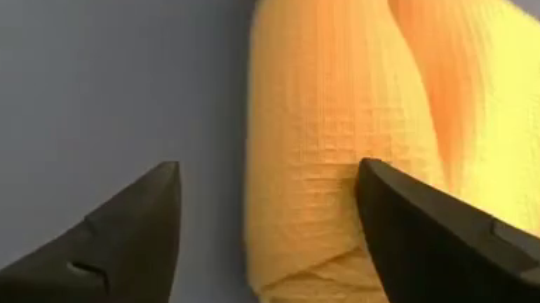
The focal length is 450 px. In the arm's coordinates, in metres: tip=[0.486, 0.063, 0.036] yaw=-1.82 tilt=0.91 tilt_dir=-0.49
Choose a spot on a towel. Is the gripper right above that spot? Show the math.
Towel: at (410, 73)
Going straight down, the gripper lands at: (256, 190)
Error right in the picture ~ 0.040 m
Error up in the picture ~ 0.032 m
Picture right, in the arm's axes = (cos(yaw), sin(yaw)) = (cos(-1.82), sin(-1.82)) = (-0.247, -0.969)
Picture up, in the arm's axes = (-sin(yaw), cos(yaw)) = (0.969, -0.247)
Move = error right * picture right + error up * picture up = 0.040 * (-0.247, -0.969) + 0.032 * (0.969, -0.247) = (0.021, -0.047) m
Goal = tip + move = (0.486, 0.063) + (0.021, -0.047) = (0.507, 0.016) m
Distance to move = sqrt(0.021**2 + (-0.047)**2) = 0.051 m
Lined up (within 0.02 m)? 0.051 >= 0.02, so no
